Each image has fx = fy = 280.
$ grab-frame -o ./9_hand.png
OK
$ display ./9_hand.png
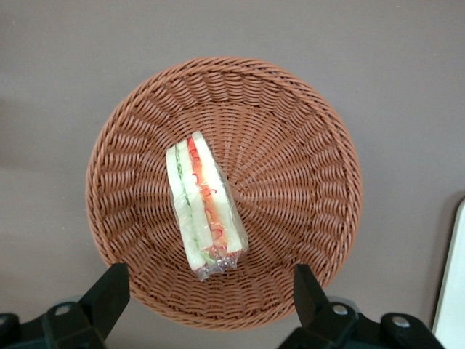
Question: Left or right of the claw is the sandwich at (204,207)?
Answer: Left.

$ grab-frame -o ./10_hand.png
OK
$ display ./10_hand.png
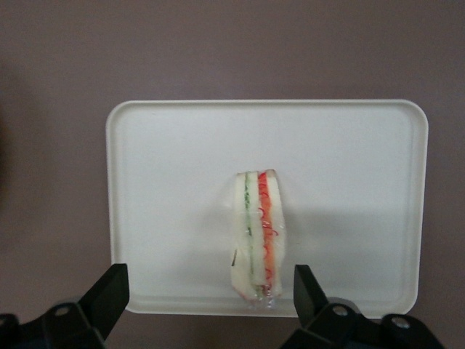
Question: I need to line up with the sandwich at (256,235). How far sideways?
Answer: 0.036 m right.

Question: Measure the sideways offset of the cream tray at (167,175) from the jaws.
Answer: 0.069 m left.

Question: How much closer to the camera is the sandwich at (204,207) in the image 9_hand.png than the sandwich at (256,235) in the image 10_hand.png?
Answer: 0.045 m.

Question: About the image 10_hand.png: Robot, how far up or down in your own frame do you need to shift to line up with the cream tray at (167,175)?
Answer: 0.025 m up.

